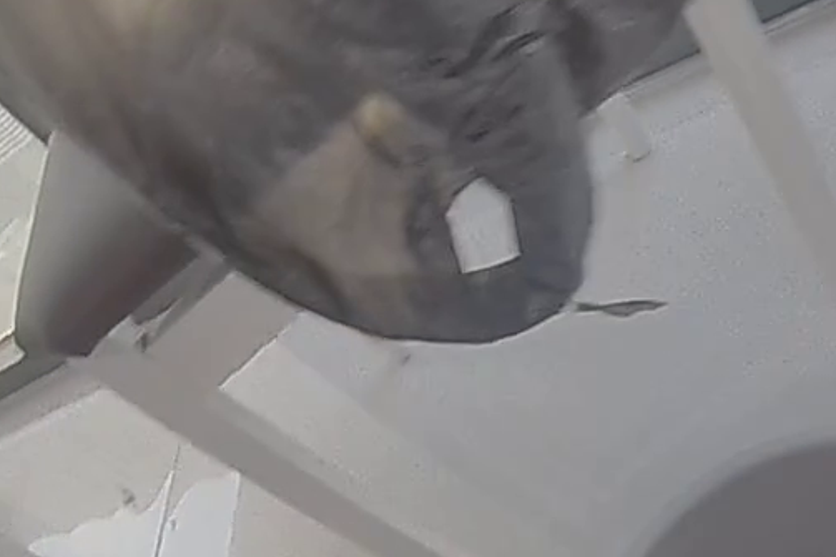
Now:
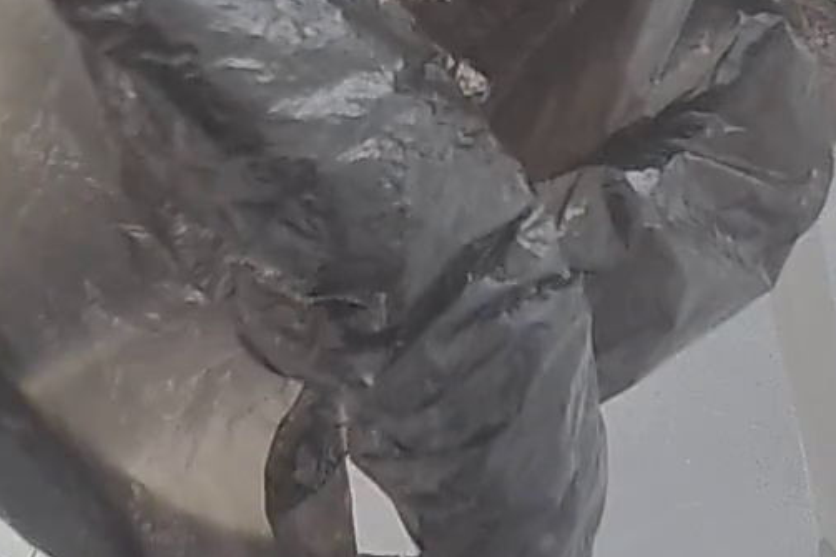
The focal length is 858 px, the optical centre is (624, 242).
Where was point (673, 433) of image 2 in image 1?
[713, 285]
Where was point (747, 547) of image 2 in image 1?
[794, 368]
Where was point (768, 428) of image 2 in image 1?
[796, 263]
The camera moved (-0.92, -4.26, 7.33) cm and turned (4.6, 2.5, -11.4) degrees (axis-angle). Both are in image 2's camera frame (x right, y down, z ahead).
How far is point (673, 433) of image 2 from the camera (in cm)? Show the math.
Same point in image 1: (713, 285)
Lens distortion: small
With the camera's turn undone = (713, 285) rotated by (-4.6, -2.5, 11.4) degrees = (659, 367)
Parallax in y = 367 - 433 = -66 px
Pixels from centre = 367 - 242 = 125 px
Depth = (focal length * move down - pixels from centre * move ahead) / parallax = (858 * (-4.26) - 125 * 7.33) / (-66) = (-3655.08 - 916.25) / (-66) = -4571.33 / (-66) = 69.3 cm
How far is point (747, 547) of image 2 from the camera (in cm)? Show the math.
Same point in image 1: (794, 368)
Lens distortion: too large to triangulate
Depth by eye: about 58.9 cm
